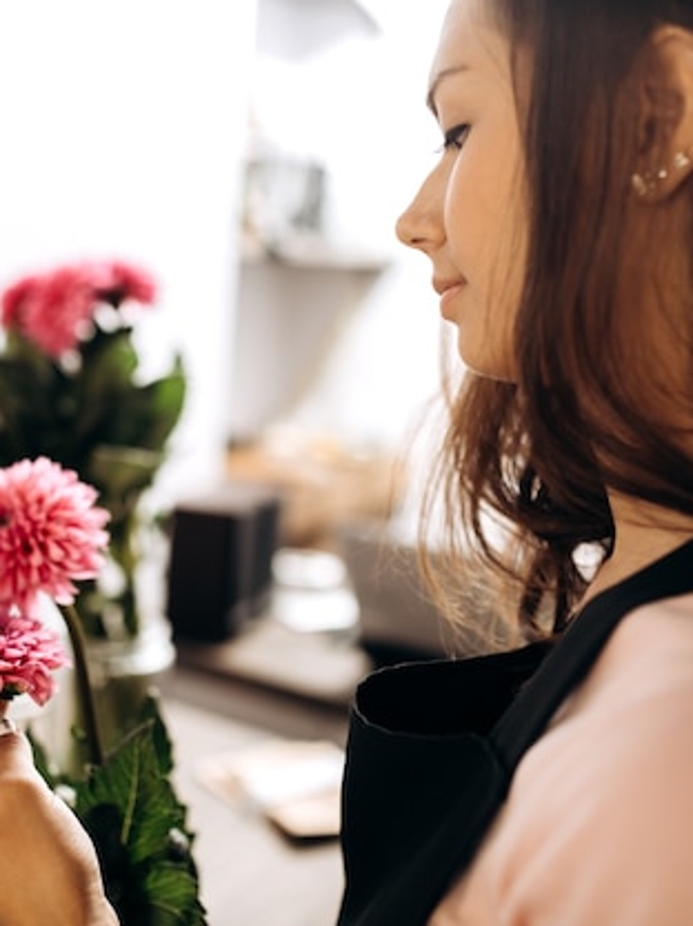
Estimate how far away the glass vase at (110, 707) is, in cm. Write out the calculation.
Edges: (35, 743), (168, 628)
True size ≈ 14.6 cm
Apparent size = √((168 − 35)² + (743 − 628)²) = 176 px
Focal length ≈ 970 px
Distance = focal length × true size ÷ apparent size = 970 × 14.6 ÷ 176 = 80.5 cm
